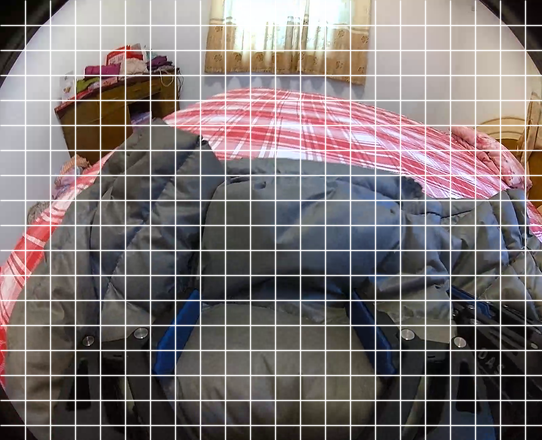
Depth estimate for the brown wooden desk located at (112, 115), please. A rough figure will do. 931 mm
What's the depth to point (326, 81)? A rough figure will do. 1512 mm
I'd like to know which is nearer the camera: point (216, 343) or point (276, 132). point (216, 343)
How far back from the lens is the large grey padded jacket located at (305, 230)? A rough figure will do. 94 mm
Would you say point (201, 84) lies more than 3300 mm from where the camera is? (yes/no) no
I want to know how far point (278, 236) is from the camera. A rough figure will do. 94 mm
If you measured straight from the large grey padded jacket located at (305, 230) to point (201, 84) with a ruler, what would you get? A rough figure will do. 2281 mm
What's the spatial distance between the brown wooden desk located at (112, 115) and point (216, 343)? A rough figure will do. 1616 mm
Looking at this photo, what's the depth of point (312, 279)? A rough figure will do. 93 mm
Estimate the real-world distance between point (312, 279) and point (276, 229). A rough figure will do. 28 mm
